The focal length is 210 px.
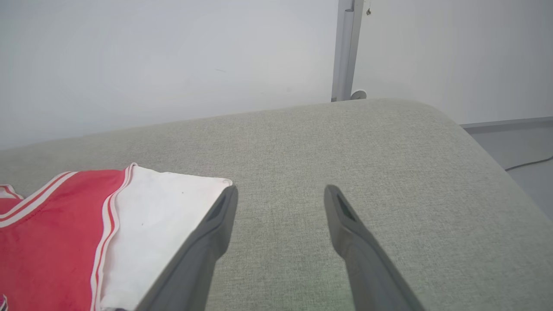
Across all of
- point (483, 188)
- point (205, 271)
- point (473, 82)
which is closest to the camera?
point (205, 271)

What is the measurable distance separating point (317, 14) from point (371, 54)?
0.630 ft

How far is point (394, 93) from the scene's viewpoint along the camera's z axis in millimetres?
599

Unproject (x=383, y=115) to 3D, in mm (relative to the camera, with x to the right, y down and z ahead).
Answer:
(164, -59, 323)

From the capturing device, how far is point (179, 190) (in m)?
0.234

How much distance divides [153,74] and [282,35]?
11.33 inches

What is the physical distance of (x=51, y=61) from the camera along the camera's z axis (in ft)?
1.361

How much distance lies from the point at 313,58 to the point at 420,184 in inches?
13.89

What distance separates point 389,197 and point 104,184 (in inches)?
12.31

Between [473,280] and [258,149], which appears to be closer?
[473,280]

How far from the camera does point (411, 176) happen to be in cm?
23.4

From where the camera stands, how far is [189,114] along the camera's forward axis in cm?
53.0

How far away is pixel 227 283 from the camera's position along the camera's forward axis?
173mm

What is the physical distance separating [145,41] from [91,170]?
288 mm

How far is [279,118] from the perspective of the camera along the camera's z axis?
339 millimetres

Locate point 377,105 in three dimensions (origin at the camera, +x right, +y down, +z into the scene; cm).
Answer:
(16.6, -7.9, 34.6)

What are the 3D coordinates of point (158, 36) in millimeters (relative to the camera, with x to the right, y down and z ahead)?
(-228, -229, 410)

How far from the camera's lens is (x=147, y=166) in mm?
279

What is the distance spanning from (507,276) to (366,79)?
51.0cm

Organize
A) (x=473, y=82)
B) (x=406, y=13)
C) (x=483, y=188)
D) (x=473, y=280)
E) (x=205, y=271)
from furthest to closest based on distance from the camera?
1. (x=473, y=82)
2. (x=406, y=13)
3. (x=483, y=188)
4. (x=473, y=280)
5. (x=205, y=271)

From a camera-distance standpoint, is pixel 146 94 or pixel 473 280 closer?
pixel 473 280

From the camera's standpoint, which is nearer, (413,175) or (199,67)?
(413,175)

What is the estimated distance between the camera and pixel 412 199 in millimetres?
211
